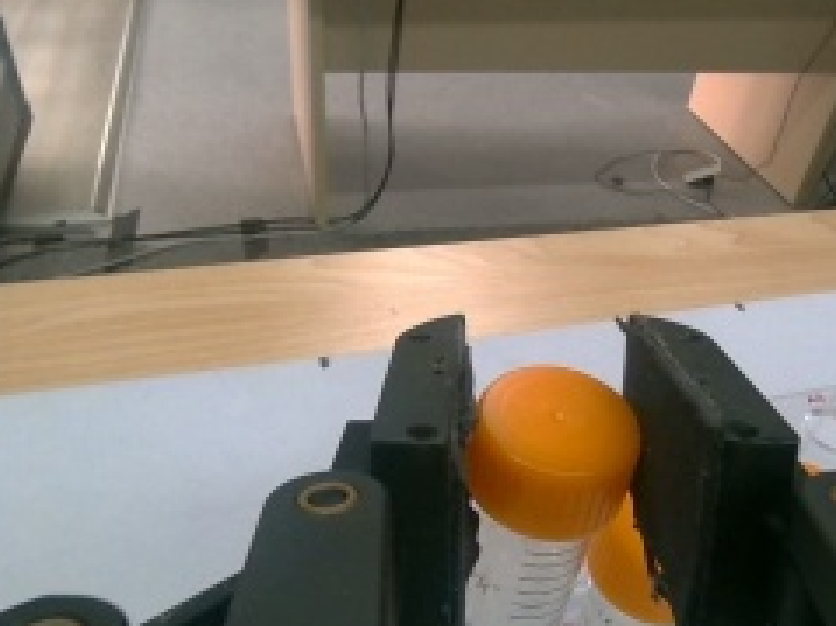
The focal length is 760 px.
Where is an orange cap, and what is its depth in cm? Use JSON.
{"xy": [554, 442], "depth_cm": 9.7}
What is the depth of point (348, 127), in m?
1.81
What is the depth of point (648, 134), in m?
2.10
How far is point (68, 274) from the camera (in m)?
1.40
